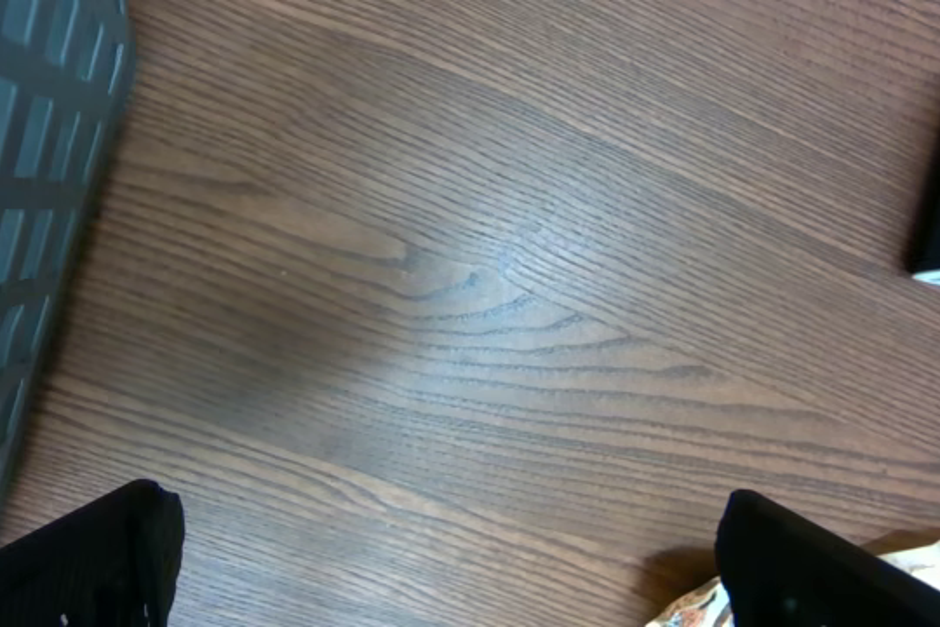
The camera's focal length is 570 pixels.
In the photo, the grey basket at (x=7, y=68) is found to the left of the gripper.
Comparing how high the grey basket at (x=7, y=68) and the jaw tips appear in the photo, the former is higher.
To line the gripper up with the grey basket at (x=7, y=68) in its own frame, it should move 11.5 centimetres left and 6.6 centimetres up.
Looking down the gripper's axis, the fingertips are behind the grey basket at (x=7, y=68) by 9.1 centimetres.
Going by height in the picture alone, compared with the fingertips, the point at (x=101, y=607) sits lower.
